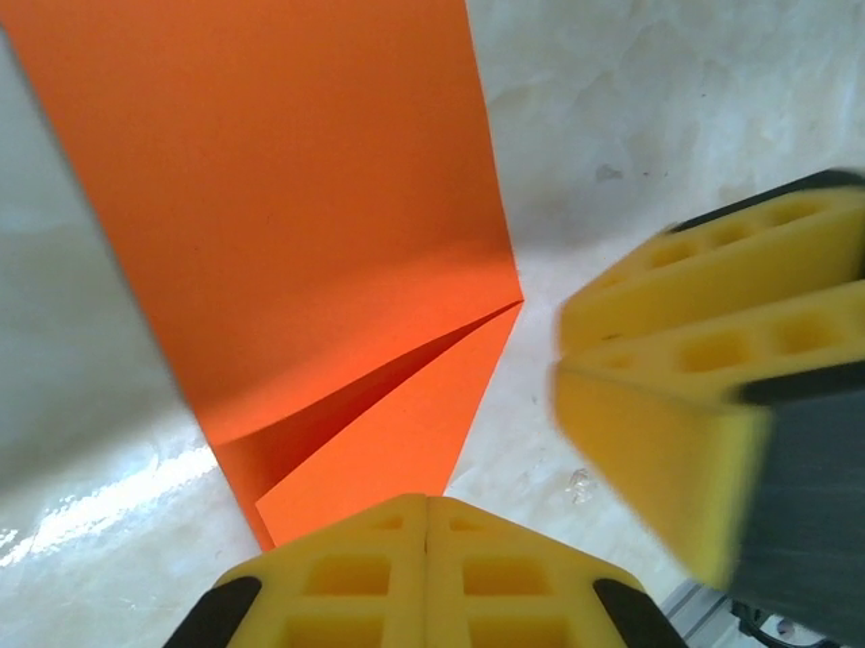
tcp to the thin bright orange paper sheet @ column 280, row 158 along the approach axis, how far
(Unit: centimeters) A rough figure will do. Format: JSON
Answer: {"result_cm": 5}
